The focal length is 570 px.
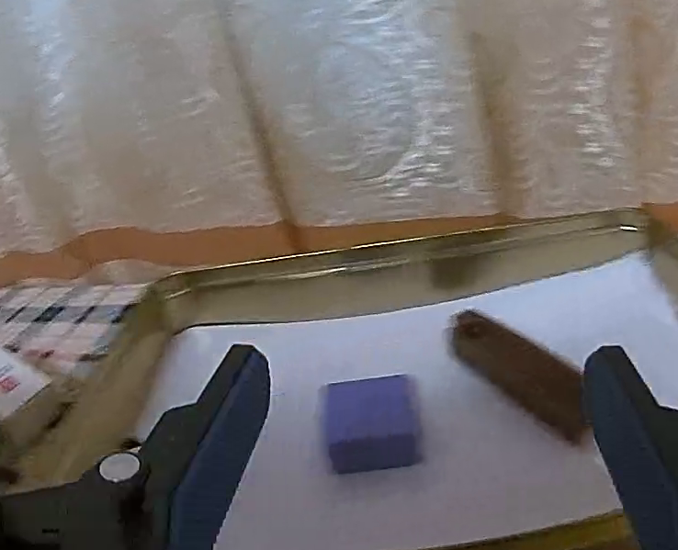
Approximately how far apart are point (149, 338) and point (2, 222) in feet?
0.837

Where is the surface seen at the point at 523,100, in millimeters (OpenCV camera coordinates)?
(115, -109, 328)

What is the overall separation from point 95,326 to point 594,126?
0.370 m

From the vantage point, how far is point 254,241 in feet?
1.352

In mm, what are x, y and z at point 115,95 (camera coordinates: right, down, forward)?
(-169, -126, 379)

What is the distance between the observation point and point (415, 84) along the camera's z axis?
1.066ft

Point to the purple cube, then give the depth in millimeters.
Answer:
(372, 422), 224 millimeters

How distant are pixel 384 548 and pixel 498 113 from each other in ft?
0.876

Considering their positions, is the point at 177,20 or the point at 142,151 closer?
the point at 177,20

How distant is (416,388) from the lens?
0.875 feet

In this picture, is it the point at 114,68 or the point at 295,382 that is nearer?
the point at 295,382

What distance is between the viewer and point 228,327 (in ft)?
1.091

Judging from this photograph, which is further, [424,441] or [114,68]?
[114,68]

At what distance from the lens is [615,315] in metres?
0.274

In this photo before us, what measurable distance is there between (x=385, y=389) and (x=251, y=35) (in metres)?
0.240

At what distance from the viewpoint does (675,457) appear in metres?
0.072

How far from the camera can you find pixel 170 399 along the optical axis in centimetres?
28.5

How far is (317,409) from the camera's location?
0.267 m

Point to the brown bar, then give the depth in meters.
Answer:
(518,386), 0.237 meters
